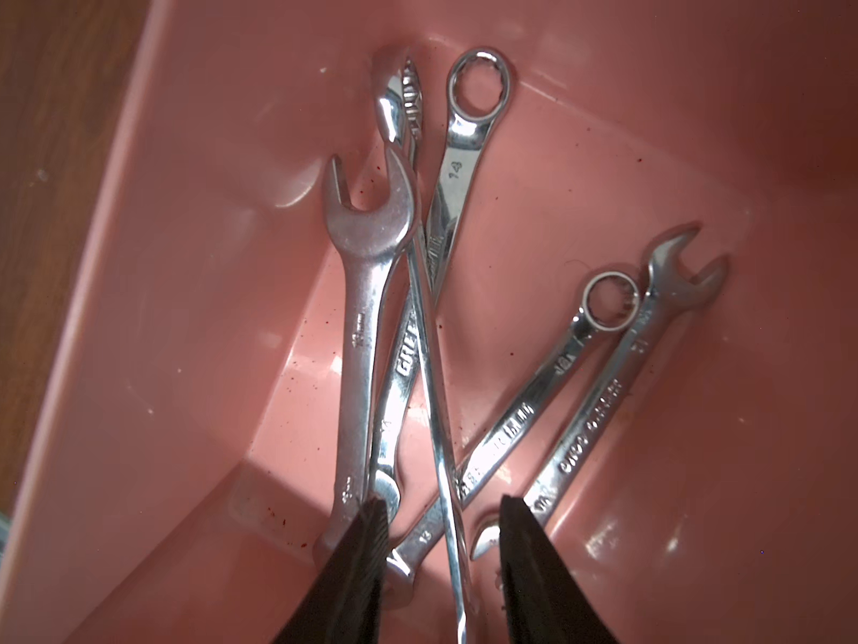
**Question:** Work out how far the gripper fingertips are from the pink box at (143, 335). I need it in cm. Leave out the unit.
**Answer:** 8.7

**Question:** how much do i slide the jaws over and up or down so they're lined up on the broad open-ended wrench at (360, 335)
I need it in cm. Leave out the unit. Positive means right and up.
**Answer:** -3.4, 2.4

**Question:** Find how much the thin wrench at (434, 390) is above or below the end effector axis, per the wrist camera. I need it in cm. Leave out the unit. Count up as positive.
**Answer:** 0.3

**Question:** Am I to the right of the smaller open-ended wrench at (606, 401), meaning I should slide left?
**Answer:** nope

**Question:** The smaller open-ended wrench at (606, 401) — depth, in cm? Leave out the unit.
**Answer:** 13.7

**Question:** How far is the thin wrench at (434, 390) displaced sideways from the gripper fingers, in cm? Leave out the unit. Count right as positive.
**Answer:** -0.8

**Question:** how far in front of the tool tip is the broad open-ended wrench at (360, 335), along the approach
I need it in cm. Leave out the unit.
**Answer:** 5.2

